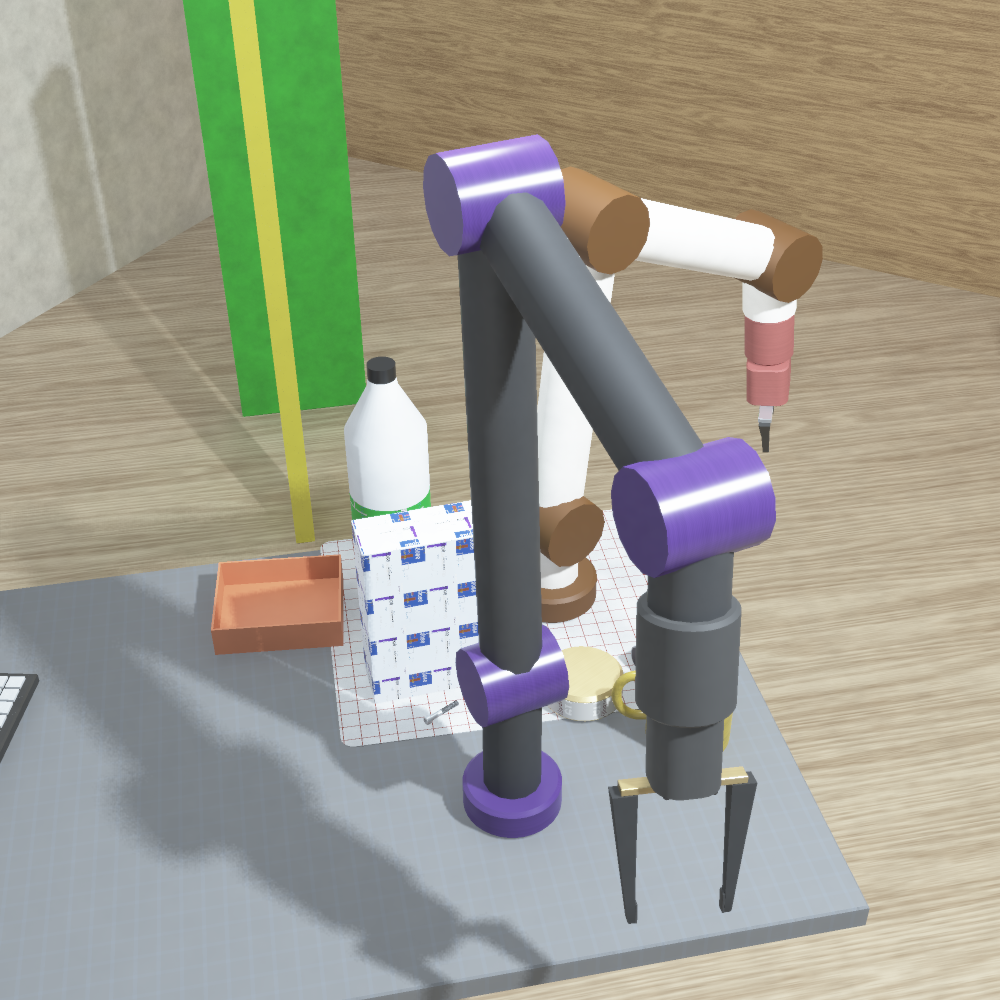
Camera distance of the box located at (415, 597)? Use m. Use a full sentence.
The box located at (415, 597) has a depth from the camera of 1.36m.
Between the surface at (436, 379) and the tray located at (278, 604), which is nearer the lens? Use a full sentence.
Looking at the tray located at (278, 604) and the surface at (436, 379), what sits nearer the lens is the tray located at (278, 604).
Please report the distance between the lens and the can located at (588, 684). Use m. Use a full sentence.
In camera coordinates, the can located at (588, 684) has a depth of 1.40m.
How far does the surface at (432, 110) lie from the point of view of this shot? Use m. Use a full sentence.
The camera is separated from the surface at (432, 110) by 4.67m.
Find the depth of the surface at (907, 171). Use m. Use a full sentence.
The estimated depth of the surface at (907, 171) from the camera is 3.96m.
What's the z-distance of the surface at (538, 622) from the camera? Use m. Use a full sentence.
The camera's distance to the surface at (538, 622) comes out to 1.17m.
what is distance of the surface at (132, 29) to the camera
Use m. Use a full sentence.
Looking through the camera, the surface at (132, 29) is about 3.99m away.
